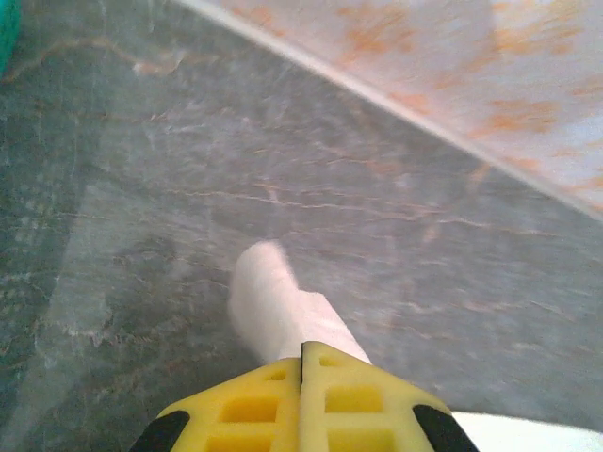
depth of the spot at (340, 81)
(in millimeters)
The distance between the lens and the spot at (340, 81) is 283 mm.

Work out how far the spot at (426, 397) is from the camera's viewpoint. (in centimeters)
Relative to the camera, the spot at (426, 397) sits at a depth of 6.2 cm.

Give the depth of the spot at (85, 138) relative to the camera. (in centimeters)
The depth of the spot at (85, 138) is 21.6 cm.

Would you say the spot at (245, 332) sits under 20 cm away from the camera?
no

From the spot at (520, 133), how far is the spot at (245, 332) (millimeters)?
The real-world distance between the spot at (520, 133) and the spot at (245, 332) is approximately 284 mm.

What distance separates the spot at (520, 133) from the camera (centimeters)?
The estimated depth of the spot at (520, 133) from the camera is 31.9 cm.

